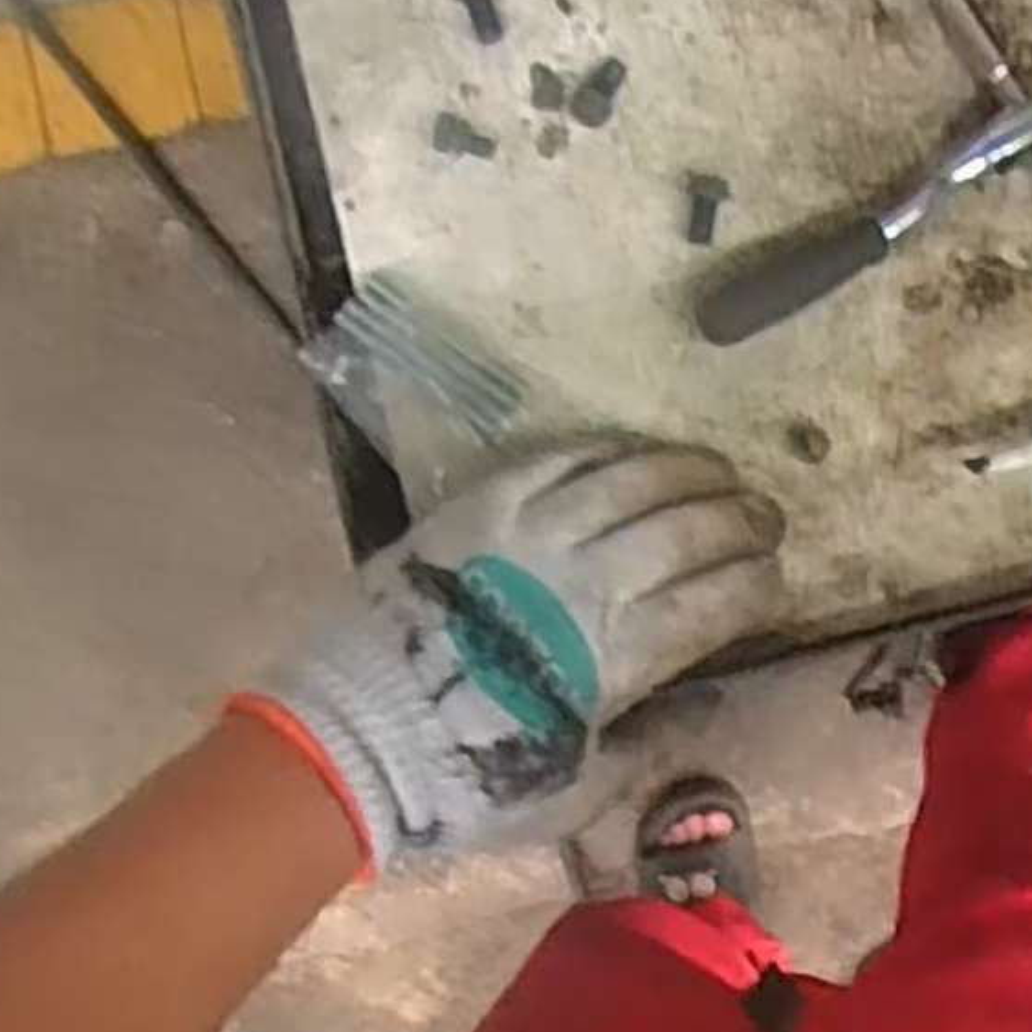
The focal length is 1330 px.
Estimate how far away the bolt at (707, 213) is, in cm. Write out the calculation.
Opposite edges: (710, 173), (702, 246)
Real size ≈ 2.6 cm
Size in the image = √((710 − 702)² + (246 − 173)²) = 73 px
Distance from the camera = focal length × real size / size in the image = 1330 × 2.6 / 73 = 47.4 cm
